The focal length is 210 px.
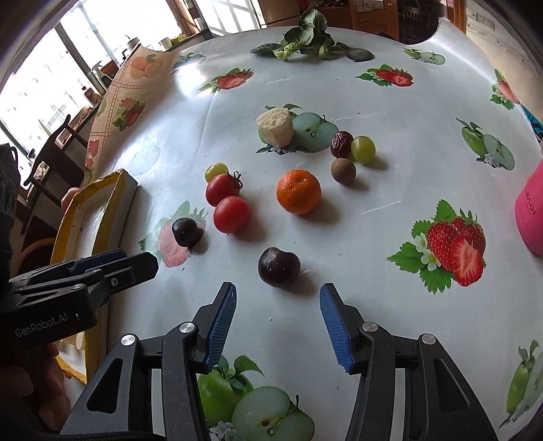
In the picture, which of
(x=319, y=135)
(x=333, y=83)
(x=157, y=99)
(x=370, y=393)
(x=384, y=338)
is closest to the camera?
(x=370, y=393)

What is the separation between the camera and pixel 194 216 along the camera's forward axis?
20.1 centimetres

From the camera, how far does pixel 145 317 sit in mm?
164

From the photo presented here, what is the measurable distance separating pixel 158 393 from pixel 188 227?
0.522 feet

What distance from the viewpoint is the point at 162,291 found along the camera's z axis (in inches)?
6.76

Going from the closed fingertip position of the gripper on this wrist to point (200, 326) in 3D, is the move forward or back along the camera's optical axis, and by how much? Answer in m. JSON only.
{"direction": "back", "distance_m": 0.052}

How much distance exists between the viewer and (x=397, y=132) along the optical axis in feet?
0.58

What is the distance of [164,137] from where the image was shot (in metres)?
0.27

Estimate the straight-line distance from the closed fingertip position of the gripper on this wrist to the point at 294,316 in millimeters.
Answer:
23

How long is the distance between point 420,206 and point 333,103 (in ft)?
0.54

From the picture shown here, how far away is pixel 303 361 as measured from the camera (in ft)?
0.38

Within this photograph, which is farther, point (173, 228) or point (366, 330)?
point (173, 228)

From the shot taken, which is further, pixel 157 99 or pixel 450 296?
pixel 157 99

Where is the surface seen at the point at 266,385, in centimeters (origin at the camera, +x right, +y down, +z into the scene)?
(-0.7, 10.2, 11.3)

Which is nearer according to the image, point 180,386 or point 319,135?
point 180,386

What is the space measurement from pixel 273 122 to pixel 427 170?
15.4 cm

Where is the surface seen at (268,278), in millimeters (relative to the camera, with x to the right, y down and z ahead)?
(-6, 30, 137)

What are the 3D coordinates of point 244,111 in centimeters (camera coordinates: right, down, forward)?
(-4.3, -16.1, 23.8)

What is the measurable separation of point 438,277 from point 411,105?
0.700 feet

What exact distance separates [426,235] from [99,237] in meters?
0.33

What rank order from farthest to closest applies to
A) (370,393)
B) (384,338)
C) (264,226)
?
(264,226) → (384,338) → (370,393)

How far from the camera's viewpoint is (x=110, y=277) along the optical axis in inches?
3.66

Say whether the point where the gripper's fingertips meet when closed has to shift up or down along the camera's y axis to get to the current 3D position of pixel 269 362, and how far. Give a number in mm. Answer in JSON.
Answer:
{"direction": "down", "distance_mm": 50}

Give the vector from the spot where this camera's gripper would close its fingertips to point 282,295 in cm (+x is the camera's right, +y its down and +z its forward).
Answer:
(0.3, 0.7, 1.4)

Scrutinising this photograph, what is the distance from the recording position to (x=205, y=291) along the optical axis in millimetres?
161

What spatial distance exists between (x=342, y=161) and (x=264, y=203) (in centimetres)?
7.8

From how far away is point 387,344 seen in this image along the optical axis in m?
0.06
